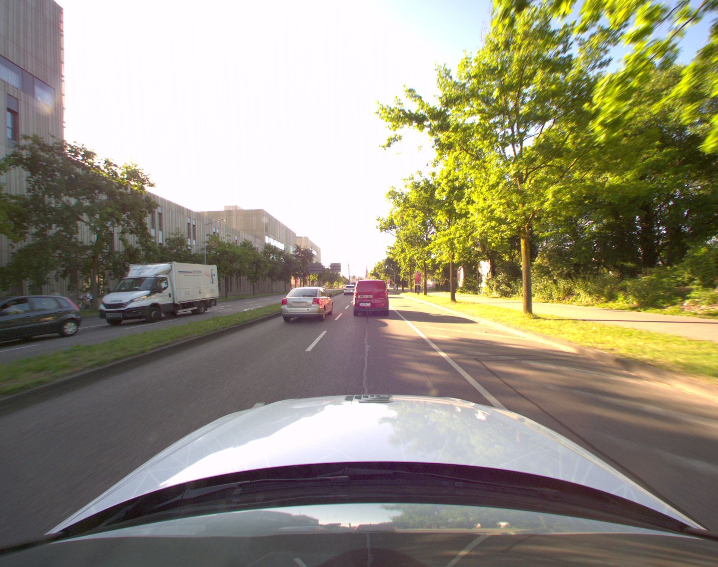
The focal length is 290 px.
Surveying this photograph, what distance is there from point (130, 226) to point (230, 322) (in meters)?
19.2

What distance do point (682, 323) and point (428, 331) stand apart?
713 centimetres

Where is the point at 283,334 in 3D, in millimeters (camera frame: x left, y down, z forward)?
(2315, 1564, 9117)

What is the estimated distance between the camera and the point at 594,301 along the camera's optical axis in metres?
14.3

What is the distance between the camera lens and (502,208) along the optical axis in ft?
32.9

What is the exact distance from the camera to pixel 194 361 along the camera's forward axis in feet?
19.6

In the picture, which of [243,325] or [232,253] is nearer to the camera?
[243,325]

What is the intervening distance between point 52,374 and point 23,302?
7.65 metres

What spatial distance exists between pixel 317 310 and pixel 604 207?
17062mm

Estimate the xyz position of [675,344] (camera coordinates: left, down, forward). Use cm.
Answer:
(-679, 129, 613)

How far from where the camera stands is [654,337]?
22.4 ft

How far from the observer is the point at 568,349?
6.57 metres

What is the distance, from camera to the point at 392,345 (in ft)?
23.7

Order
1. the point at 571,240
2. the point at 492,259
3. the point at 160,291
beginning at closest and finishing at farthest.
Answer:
the point at 160,291 → the point at 571,240 → the point at 492,259

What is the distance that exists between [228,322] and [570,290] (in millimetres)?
19255

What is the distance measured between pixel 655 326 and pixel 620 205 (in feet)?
36.1

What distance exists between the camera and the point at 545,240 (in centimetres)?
2075

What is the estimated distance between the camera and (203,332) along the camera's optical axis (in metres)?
8.24

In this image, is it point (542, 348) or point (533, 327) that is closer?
point (542, 348)

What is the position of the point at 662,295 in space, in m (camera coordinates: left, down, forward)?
(-12.18, 0.49, 11.47)

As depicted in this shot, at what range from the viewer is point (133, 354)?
19.0ft

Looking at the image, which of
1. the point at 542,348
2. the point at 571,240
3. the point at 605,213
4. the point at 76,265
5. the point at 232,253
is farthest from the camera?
the point at 232,253

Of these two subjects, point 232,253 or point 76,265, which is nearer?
point 76,265
